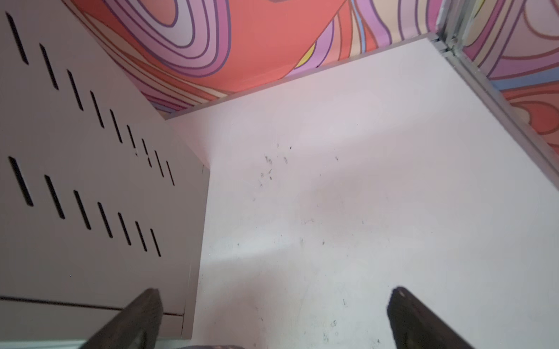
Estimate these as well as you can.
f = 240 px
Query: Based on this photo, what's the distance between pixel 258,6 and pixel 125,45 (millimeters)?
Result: 238 mm
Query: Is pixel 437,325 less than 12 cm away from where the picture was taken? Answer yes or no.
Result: yes
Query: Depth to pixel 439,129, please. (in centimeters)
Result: 32.2 cm
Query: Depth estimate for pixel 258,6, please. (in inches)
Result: 14.7 in
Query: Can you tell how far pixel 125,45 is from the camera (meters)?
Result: 0.397 m
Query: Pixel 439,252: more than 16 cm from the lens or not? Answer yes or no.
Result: yes
